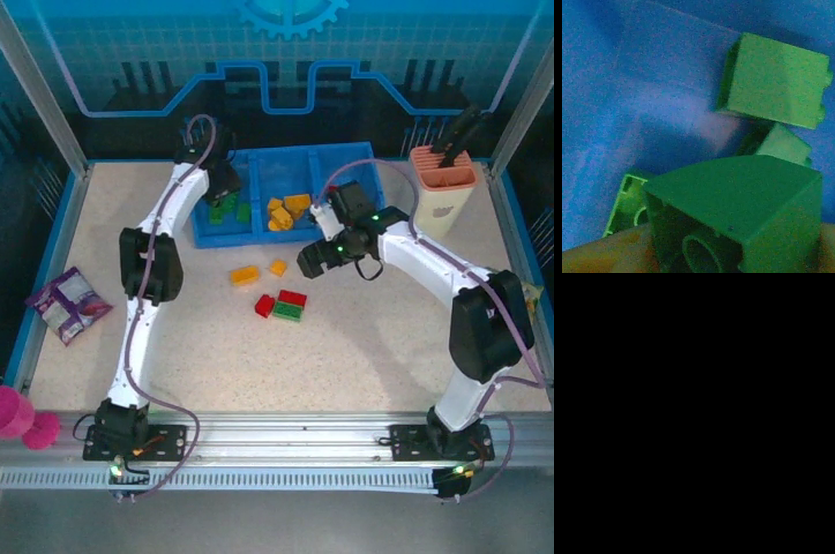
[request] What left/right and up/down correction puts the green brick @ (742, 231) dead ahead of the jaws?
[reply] 0.1 cm right, then 3.0 cm up
